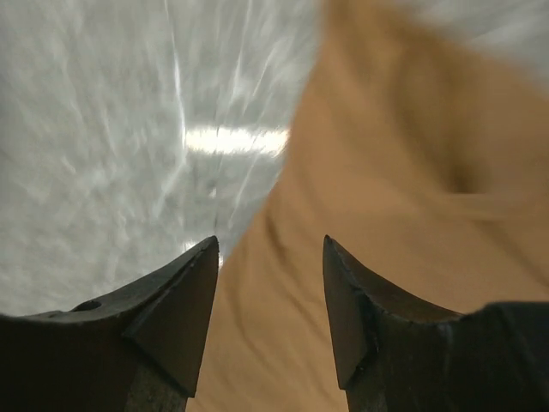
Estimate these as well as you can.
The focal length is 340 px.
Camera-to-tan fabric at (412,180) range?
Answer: 26 cm.
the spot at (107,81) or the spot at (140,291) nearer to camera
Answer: The spot at (140,291).
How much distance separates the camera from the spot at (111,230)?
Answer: 35 cm.
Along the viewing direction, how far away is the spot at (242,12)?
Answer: 28 cm.
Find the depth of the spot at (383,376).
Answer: 6 cm.
